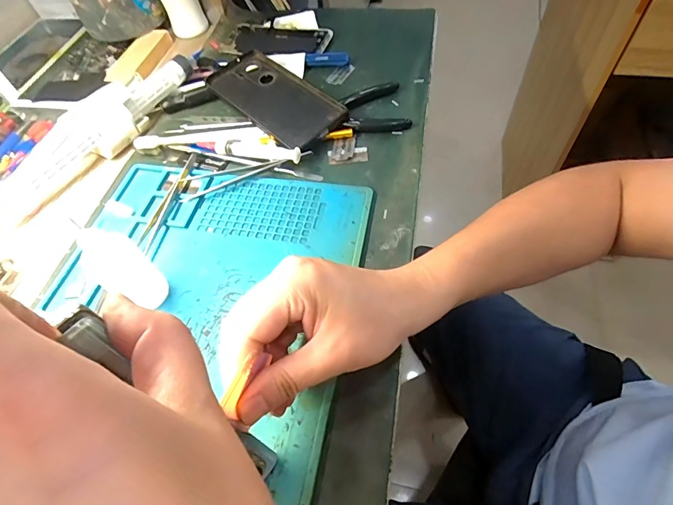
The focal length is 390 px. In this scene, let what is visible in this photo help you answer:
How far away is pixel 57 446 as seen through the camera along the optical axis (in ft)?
0.254

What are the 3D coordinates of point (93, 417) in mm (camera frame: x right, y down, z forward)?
(-52, 35, 83)

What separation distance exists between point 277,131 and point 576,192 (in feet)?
0.922

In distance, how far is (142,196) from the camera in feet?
1.215

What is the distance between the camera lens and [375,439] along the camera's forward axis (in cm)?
24.2

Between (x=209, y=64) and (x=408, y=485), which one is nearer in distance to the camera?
(x=209, y=64)

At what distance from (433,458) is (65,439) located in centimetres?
96.4

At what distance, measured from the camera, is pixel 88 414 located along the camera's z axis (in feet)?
0.271

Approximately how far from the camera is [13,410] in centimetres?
7.7

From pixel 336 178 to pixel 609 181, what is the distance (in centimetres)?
22.6

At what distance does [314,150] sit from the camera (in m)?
0.386

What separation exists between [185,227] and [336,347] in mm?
205

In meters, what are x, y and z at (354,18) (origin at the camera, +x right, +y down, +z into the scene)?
(0.023, -0.308, 0.511)

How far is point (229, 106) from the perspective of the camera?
1.433ft

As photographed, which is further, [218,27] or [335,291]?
[218,27]

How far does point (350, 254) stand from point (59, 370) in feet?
0.797

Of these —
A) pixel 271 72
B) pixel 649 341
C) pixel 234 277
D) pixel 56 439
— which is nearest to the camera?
pixel 56 439

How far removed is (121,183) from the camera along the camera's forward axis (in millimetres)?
378

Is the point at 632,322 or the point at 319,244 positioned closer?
the point at 319,244

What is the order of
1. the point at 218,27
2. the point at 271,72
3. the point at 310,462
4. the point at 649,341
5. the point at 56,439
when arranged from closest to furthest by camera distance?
the point at 56,439 → the point at 310,462 → the point at 271,72 → the point at 218,27 → the point at 649,341

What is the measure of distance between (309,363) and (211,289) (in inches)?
5.41

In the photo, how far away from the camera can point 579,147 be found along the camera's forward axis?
121.5 cm

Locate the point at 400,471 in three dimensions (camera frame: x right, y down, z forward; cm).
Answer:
(14.4, 49.3, 87.6)
